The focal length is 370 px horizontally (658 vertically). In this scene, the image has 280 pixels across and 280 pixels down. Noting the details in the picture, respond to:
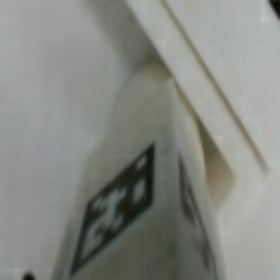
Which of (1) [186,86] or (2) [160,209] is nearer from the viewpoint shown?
(2) [160,209]

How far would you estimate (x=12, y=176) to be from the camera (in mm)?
149

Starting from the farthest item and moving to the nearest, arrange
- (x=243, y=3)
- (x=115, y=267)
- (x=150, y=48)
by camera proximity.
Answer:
(x=150, y=48)
(x=243, y=3)
(x=115, y=267)

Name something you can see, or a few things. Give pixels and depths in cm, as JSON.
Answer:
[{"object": "leg", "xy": [138, 243], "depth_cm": 6.8}]

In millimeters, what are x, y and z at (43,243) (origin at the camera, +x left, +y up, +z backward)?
(38, -23, -153)

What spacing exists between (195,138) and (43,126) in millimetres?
60

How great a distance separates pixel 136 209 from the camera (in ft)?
0.251

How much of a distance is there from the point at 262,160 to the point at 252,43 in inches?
0.84

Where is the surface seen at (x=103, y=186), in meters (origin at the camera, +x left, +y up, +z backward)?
(0.009, -0.007, -0.097)

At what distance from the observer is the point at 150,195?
7.6 cm

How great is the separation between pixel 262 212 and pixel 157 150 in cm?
4.7

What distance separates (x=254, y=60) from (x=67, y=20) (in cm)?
6.6

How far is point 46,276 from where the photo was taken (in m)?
0.156

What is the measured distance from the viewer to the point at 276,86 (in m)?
0.109

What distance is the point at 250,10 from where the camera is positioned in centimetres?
10.5

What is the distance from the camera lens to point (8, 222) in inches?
6.01

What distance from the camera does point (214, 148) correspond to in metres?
0.121
